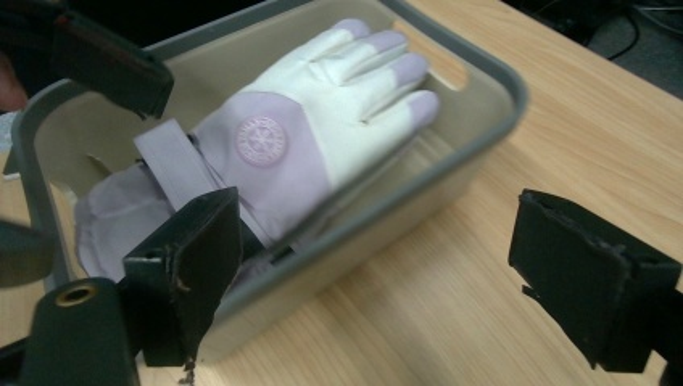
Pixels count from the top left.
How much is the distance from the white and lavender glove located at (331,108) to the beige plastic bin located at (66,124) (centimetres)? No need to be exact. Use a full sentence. The distance of the white and lavender glove located at (331,108) from the beige plastic bin located at (66,124) is about 18 cm.
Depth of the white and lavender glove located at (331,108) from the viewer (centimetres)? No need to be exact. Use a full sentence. Relative to the camera, the white and lavender glove located at (331,108) sits at a depth of 21 cm.
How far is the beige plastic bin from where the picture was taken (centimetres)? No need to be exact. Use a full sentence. The camera is separated from the beige plastic bin by 23 cm.
